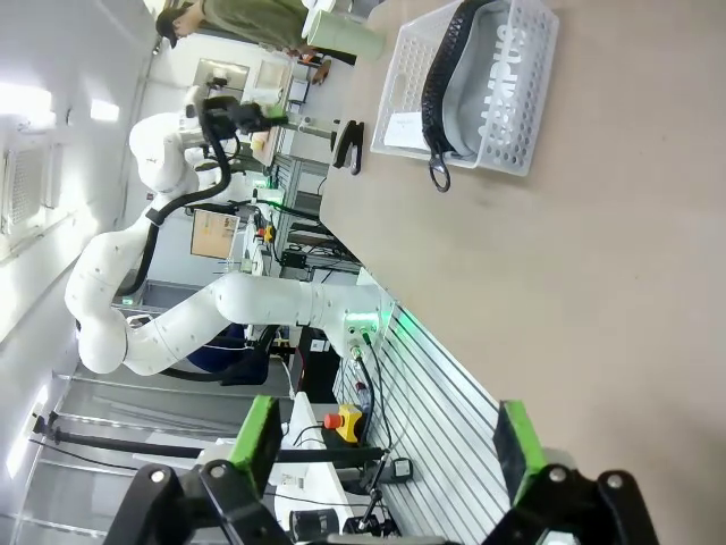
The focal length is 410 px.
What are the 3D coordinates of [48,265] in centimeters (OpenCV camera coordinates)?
(-240.8, -11.9, 247.4)

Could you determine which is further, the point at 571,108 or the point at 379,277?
the point at 379,277

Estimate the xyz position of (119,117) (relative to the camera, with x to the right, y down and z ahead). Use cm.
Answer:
(-254.0, -169.6, 350.4)

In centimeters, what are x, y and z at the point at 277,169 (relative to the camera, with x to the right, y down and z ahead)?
(-54.0, -69.3, 246.5)

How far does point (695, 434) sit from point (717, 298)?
0.095 meters

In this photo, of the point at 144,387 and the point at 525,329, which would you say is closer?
the point at 525,329

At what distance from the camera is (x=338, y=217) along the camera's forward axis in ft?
3.094

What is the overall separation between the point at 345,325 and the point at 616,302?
2.495 ft

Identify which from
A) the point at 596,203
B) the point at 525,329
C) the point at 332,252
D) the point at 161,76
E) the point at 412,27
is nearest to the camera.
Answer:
the point at 596,203

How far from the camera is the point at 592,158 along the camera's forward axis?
31.8cm

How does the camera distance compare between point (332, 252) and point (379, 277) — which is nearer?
point (379, 277)

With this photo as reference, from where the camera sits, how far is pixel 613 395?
27.7 cm

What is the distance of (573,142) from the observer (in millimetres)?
341

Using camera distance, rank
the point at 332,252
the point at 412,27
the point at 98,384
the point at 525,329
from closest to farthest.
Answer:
the point at 525,329 < the point at 412,27 < the point at 332,252 < the point at 98,384

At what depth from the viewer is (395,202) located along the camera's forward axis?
678 mm

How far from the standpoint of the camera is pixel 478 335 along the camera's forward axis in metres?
0.449

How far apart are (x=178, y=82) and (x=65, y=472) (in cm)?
410.9

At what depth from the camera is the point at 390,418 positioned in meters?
0.881

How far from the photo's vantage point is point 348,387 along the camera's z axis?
44.29 inches

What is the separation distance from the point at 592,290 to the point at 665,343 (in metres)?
0.085

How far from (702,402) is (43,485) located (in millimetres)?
3541

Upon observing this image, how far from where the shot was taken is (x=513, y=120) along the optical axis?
36.9cm

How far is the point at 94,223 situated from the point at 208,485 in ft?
13.864
